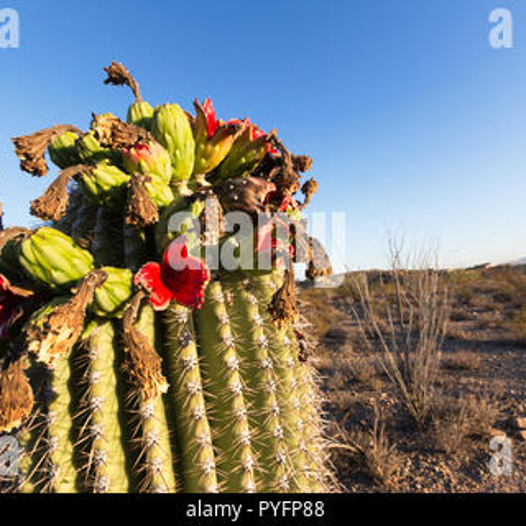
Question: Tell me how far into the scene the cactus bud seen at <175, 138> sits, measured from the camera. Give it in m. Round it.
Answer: It's roughly 0.36 m from the lens.

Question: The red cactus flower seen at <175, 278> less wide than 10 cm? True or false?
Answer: True.

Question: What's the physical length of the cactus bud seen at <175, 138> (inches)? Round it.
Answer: Looks like 3 in.

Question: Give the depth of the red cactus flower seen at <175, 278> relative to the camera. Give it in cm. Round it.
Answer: That's 33 cm.

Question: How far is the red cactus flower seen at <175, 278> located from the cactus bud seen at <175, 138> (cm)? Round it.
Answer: Straight line: 13 cm.

